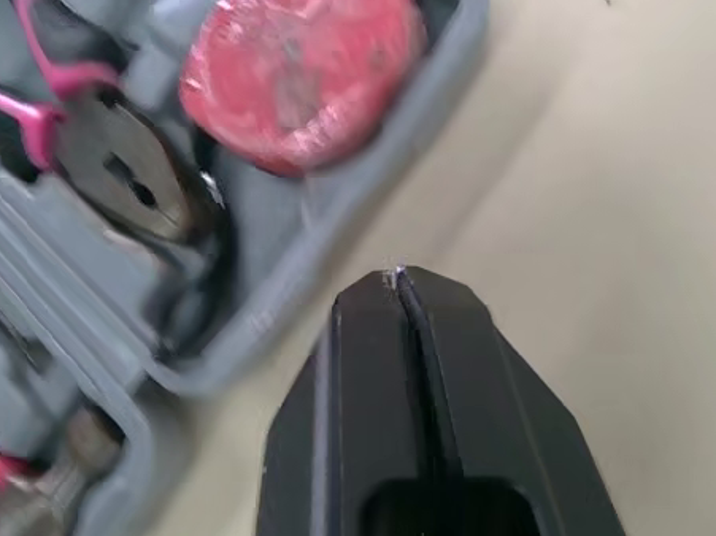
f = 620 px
Give the depth of pixel (177, 490) relative to the camera. Answer in a sentence. The estimated depth of pixel (177, 490) from the camera is 16.6 centimeters.
Pixel (108, 202) to pixel (78, 340), how far? Answer in a sentence. Going straight from pixel (108, 202) to pixel (78, 340) covers 3.6 centimeters.
Find the distance between pixel (296, 405) and the camera. Answer in a sentence. The depth of pixel (296, 405) is 6.9 centimeters.
Camera distance of pixel (542, 213)? Answer in a sentence. In this image, the depth of pixel (542, 213) is roughly 14.3 centimeters.
is pixel (346, 54) more distant from the lens than pixel (108, 202) no
Estimate how far from the lens pixel (78, 340) is. Answer in a sentence. The distance from the camera to pixel (78, 340) is 15.7 centimeters.
i need the depth for pixel (103, 154)
Answer in a sentence. Looking through the camera, pixel (103, 154) is about 16.5 centimeters away.
